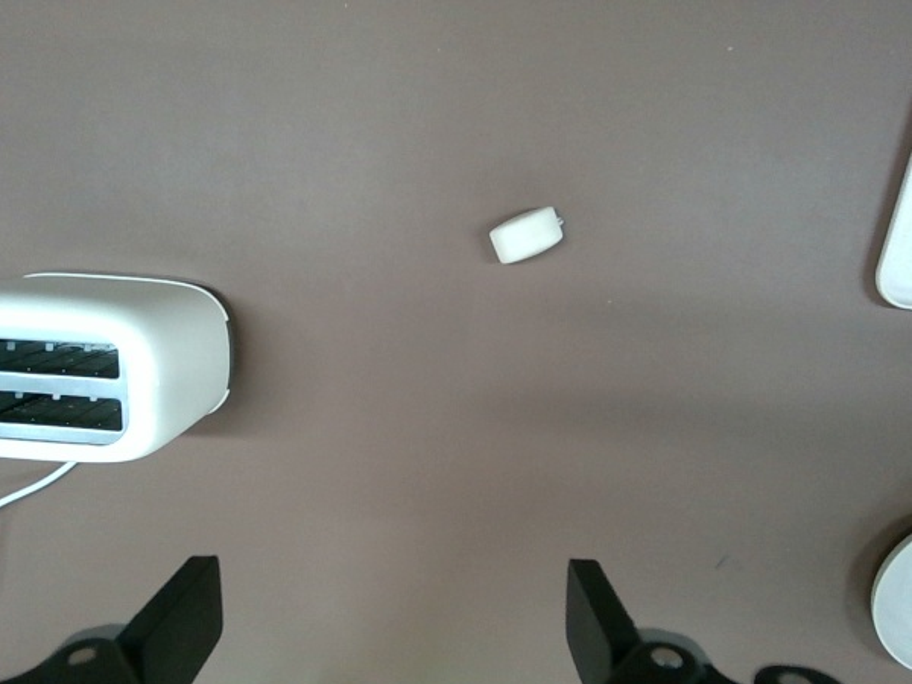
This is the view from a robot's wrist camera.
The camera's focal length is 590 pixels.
**Question:** Quick one: in the image, is the small bun right of the cream two-slot toaster or left of it?
**Answer:** right

**Question:** Considering only down and up in the image, which one backs the gripper off from the small bun?
**Answer:** down

**Question:** To place the cream two-slot toaster at the small bun, would a person move it down or up in the picture?
**Answer:** up

